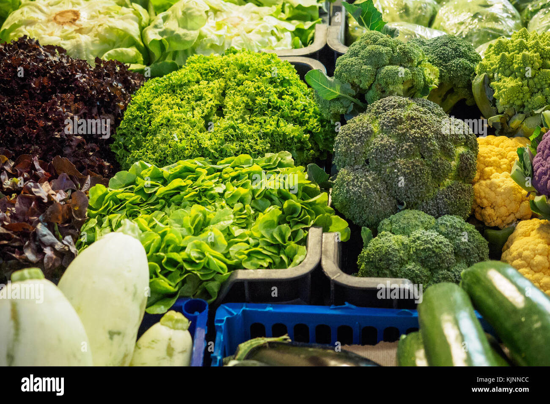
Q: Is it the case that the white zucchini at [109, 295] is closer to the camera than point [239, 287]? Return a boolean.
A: true
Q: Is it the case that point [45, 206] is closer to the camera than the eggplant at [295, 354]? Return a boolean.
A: false
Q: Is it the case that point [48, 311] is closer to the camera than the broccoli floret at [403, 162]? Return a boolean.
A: true
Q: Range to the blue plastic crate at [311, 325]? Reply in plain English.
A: I'd say 0.879 meters.
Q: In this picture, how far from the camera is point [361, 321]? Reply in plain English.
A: Maybe 0.871 meters.
